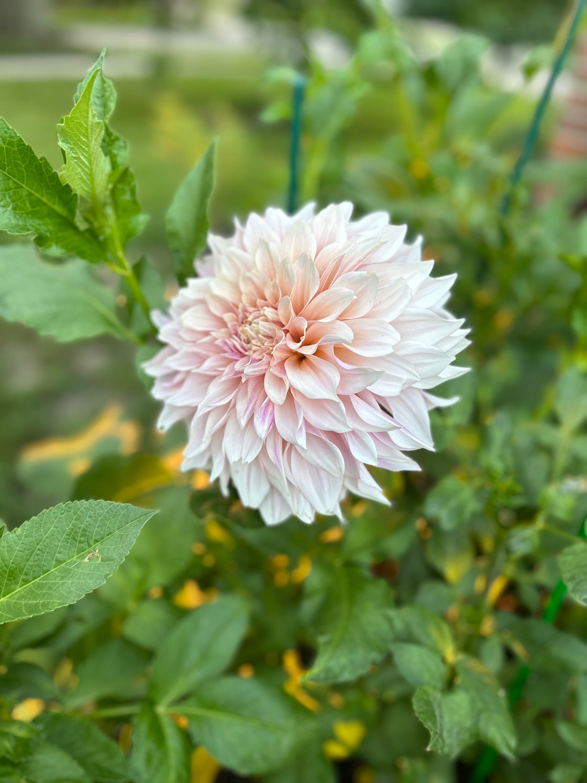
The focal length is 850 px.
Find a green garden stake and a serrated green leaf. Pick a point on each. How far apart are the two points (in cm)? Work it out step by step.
Green garden stake: pixel (295, 142), depth ≈ 73.0 cm
Serrated green leaf: pixel (191, 213), depth ≈ 55.0 cm
Offset across the image ≈ 11.9 cm
Depth offset = 73.0 − 55.0 = 18.0 cm
Total distance = √(offset across the image² + depth offset²) = √(11.9² + 18.0²) = 21.6 cm
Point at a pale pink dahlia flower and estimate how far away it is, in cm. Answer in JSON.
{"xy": [307, 358], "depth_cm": 47.2}
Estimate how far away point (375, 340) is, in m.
0.458
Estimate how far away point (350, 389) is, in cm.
45.6
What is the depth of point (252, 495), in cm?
48.8
